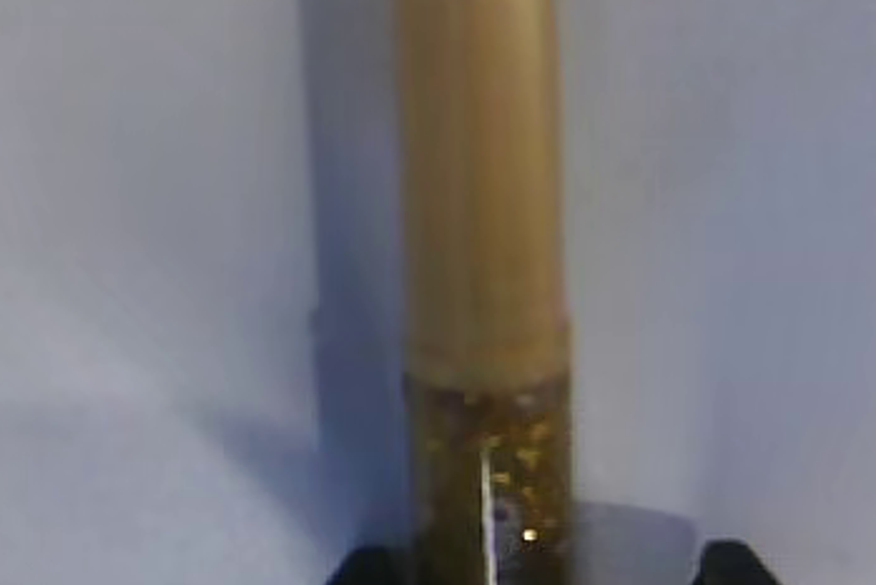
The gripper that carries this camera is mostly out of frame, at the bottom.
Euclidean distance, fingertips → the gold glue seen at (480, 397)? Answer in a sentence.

The straight-line distance between the gripper tips and the gold glue seen at (480, 397) is 27 millimeters.

